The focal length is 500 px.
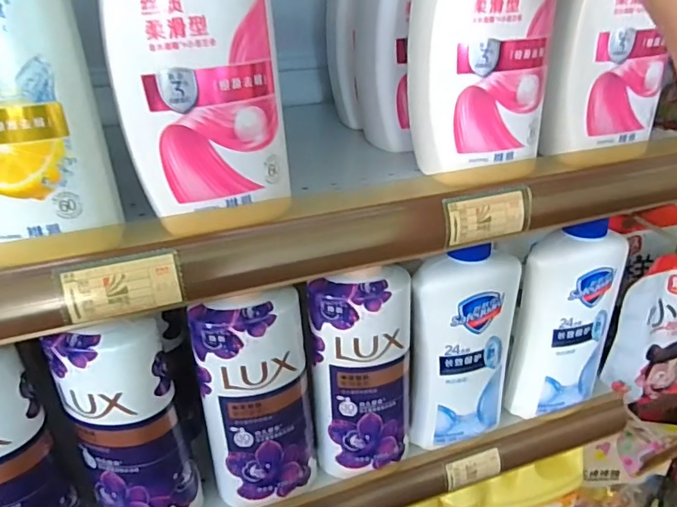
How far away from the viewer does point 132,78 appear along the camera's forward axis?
0.816 feet

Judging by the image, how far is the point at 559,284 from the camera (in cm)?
45.0

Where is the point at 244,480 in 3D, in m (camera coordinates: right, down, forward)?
(-0.080, 0.194, 0.428)

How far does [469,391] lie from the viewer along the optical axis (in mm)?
462

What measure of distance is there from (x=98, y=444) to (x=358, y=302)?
8.73 inches

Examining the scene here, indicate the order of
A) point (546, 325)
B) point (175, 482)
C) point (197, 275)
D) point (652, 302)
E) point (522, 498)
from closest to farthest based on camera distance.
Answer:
point (197, 275) < point (175, 482) < point (546, 325) < point (652, 302) < point (522, 498)

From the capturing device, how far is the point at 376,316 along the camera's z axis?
388 mm

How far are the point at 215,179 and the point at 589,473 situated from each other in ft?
2.516

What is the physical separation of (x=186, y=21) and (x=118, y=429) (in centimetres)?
28.8

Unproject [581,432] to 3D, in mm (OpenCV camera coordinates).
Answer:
(256, 188, 531)

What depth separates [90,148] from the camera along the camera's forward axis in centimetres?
26.1

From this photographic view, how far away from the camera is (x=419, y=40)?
1.047ft

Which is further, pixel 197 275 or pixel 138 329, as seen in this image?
pixel 138 329

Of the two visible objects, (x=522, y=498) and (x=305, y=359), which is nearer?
(x=305, y=359)

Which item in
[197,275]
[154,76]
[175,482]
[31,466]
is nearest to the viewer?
[154,76]

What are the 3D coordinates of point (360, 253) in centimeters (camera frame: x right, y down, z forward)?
(1.4, 0.0, 33.3)

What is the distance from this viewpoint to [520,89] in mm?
325

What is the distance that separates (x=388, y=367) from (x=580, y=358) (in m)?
0.204

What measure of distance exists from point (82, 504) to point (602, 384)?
1.864ft

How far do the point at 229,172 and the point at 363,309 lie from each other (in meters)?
0.158

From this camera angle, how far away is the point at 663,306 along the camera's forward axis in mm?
573

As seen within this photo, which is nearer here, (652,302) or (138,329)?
(138,329)

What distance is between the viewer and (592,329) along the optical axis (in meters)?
0.476
